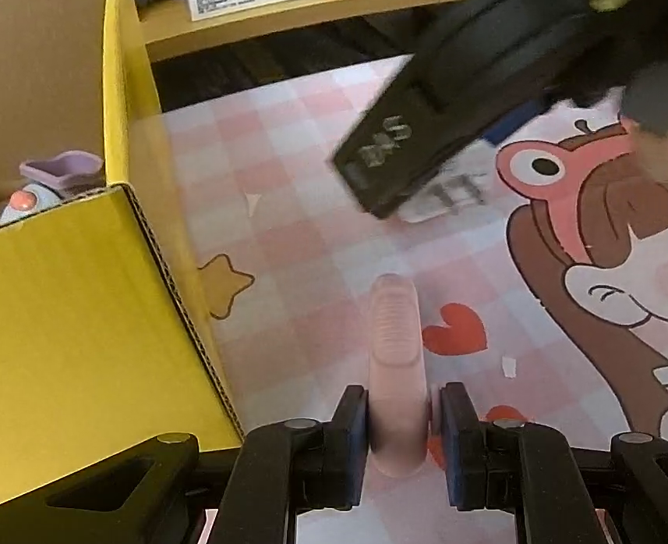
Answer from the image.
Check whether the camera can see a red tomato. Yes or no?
no
Let me know the depth of point (549, 345). Round it. Don't use digits.
twenty centimetres
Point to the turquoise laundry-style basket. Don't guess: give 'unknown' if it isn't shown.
unknown
Compare the depth of point (595, 534) and the pink stick; which is closer to the camera? Don't guess: give 'unknown' if it isn't shown.
point (595, 534)
